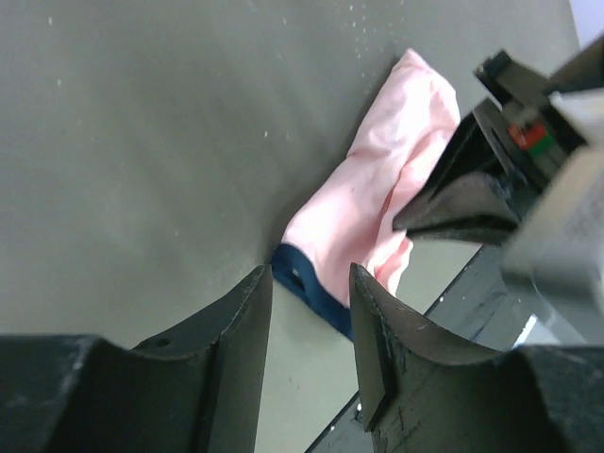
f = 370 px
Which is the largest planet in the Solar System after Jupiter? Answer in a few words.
Saturn

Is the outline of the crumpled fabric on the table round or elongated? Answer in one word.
Elongated

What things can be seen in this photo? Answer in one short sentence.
A crumpled pink cloth with a dark band lies on a grey surface, with black gripper fingers in front and blurry robotic hardware at the right.

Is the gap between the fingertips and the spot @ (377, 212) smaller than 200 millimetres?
Yes

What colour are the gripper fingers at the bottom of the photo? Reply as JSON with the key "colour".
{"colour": "black"}

